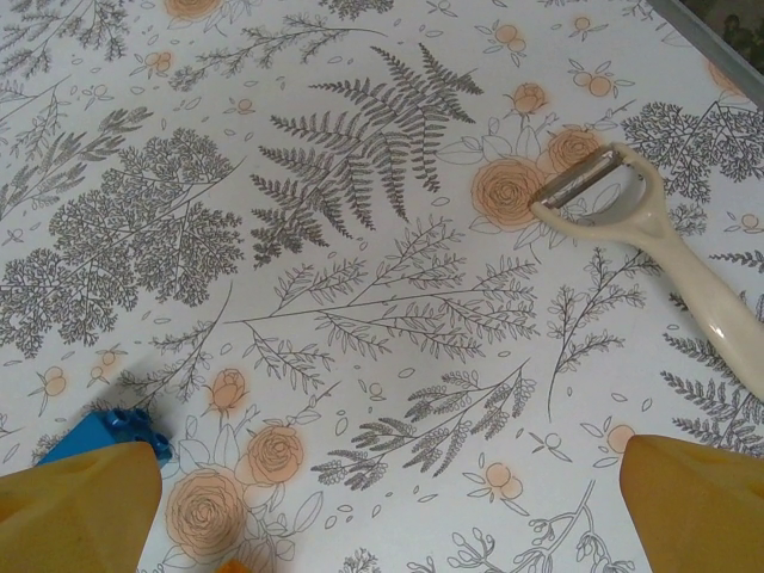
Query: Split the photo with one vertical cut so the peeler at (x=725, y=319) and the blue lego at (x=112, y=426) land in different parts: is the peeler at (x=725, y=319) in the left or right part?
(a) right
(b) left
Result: a
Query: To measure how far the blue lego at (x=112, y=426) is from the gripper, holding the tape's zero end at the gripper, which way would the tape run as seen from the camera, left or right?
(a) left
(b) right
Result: a
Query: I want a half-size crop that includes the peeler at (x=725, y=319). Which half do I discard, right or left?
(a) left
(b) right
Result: a
